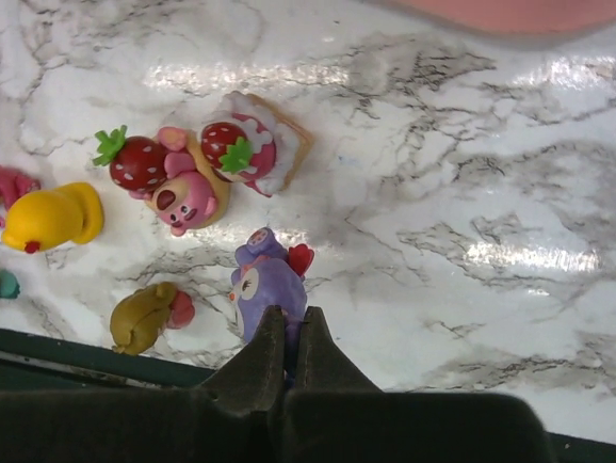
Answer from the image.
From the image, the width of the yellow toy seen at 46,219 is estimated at 3 cm.
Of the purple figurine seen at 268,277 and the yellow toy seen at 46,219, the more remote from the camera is the yellow toy.
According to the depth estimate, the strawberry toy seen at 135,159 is 21 cm from the camera.
